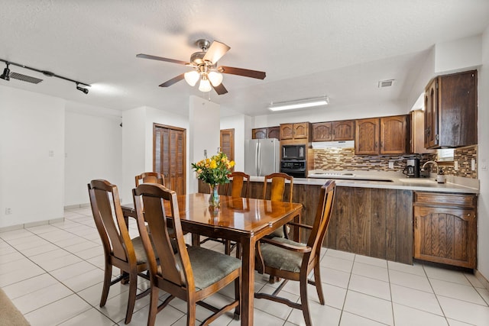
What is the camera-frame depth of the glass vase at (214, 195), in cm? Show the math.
Opposite edges: (214, 184), (214, 206)
Actual size across the line of sight ≈ 21.6 cm
Apparent size = 206 - 184 = 22 px
Focal length ≈ 230 px
Distance from the camera = focal length × actual size / apparent size = 230 × 21.6 / 22 = 225.8 cm
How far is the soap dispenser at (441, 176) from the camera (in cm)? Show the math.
Opposite edges: (441, 168), (440, 183)
Actual size across the line of sight ≈ 20.2 cm
Apparent size = √((441 - 440)² + (183 - 168)²) = 15 px
Distance from the camera = focal length × actual size / apparent size = 230 × 20.2 / 15 = 309.7 cm
